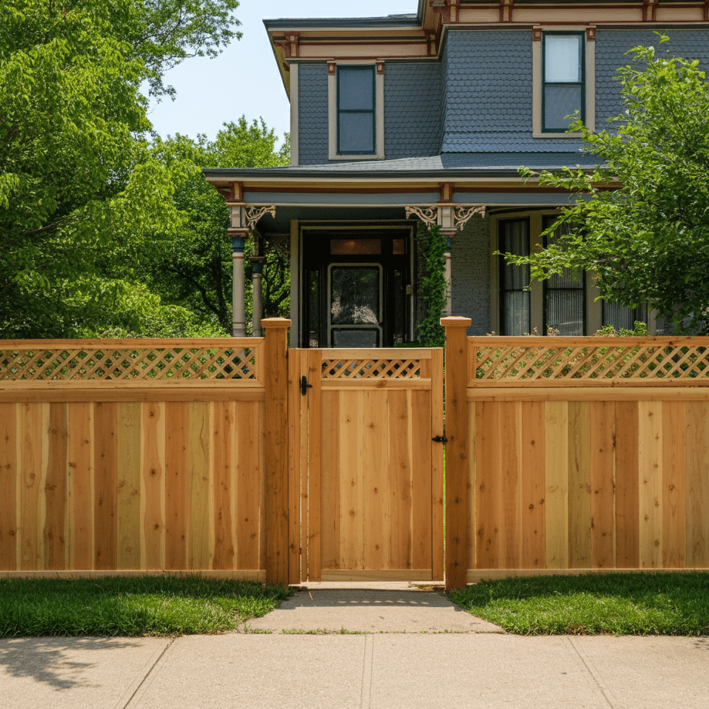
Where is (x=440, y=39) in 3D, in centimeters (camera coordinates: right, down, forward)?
(173, -631, 1594)

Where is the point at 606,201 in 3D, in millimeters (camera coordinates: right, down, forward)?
(2242, -1358, 7075)

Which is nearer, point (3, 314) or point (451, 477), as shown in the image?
point (451, 477)

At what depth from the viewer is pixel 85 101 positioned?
7.23 meters

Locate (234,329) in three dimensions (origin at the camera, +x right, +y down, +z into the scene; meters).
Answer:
(-2.10, -0.43, 14.00)

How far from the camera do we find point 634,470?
5911 mm

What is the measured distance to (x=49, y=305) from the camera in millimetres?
8191

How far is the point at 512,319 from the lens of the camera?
15.1 metres

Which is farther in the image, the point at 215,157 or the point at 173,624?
the point at 215,157

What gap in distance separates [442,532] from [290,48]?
43.0 ft

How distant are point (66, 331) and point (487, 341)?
476cm

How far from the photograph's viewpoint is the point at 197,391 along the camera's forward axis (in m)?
5.91

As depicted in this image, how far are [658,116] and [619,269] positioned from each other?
4.24 feet

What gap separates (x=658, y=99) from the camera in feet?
20.4

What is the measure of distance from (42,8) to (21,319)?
3.06m

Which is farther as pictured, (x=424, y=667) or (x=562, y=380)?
(x=562, y=380)

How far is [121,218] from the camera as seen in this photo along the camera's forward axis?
8.42 metres

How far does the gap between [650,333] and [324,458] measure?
9.67 metres

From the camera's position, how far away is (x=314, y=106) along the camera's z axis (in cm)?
1643

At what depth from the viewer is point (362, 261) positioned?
16.1 meters

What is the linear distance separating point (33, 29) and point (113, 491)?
470cm

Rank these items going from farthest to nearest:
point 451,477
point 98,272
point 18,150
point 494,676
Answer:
point 98,272
point 18,150
point 451,477
point 494,676

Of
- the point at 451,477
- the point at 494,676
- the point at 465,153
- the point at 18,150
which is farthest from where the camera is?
the point at 465,153
